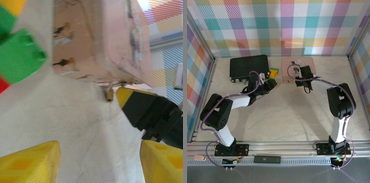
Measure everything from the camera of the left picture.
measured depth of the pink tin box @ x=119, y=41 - 198 mm
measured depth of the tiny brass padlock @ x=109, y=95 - 320 mm
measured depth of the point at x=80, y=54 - 180 mm
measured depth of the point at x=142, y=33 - 309 mm
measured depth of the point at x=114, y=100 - 367 mm
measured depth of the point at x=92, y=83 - 281 mm
